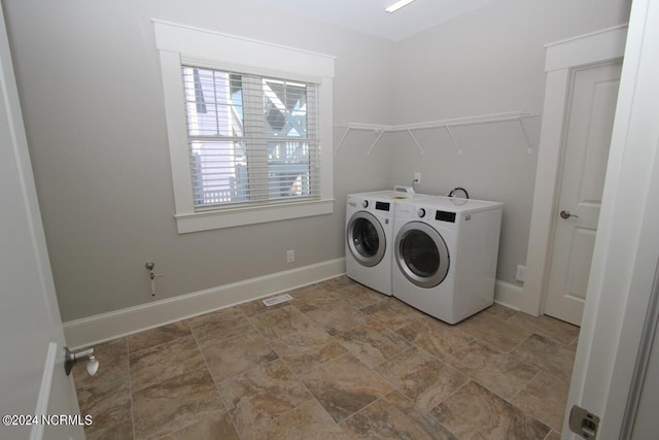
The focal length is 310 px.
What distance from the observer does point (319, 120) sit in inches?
119

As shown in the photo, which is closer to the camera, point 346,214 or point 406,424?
point 406,424

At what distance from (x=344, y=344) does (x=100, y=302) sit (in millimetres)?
1777

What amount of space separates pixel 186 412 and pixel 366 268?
6.28 feet

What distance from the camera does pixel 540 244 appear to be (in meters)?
2.51

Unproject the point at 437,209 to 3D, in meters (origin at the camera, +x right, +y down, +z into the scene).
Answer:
(0.83, -0.08, 2.40)

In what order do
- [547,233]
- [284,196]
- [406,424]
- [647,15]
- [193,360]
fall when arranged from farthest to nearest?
[284,196]
[547,233]
[193,360]
[406,424]
[647,15]

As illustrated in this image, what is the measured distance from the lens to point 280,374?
1935mm

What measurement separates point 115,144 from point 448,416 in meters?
2.64

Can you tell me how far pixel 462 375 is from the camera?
1901mm

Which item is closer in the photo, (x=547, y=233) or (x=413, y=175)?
(x=547, y=233)

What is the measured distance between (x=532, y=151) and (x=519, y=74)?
62 cm

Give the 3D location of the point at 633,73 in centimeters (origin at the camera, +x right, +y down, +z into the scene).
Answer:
(46, -22, 47)

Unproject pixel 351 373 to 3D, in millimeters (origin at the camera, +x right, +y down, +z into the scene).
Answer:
(137, 947, 1936)

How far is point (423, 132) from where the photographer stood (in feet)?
10.5

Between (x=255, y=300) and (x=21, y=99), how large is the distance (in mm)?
2123

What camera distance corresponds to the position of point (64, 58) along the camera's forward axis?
1938mm

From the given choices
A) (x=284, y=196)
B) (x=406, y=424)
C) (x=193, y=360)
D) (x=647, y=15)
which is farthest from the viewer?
(x=284, y=196)

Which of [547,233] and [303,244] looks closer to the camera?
[547,233]

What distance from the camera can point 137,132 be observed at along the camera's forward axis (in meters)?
2.21

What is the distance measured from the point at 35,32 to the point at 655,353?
2.93m

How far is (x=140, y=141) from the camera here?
223 cm

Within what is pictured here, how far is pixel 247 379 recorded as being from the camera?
1894 millimetres
